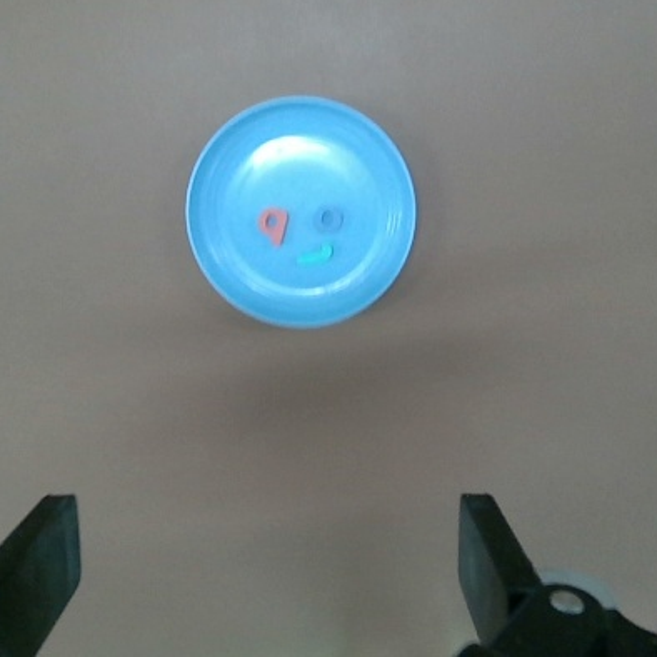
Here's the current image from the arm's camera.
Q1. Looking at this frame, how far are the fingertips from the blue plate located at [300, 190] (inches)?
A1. 16.7 inches

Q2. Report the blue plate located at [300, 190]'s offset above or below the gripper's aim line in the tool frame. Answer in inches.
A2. up 3.6 inches

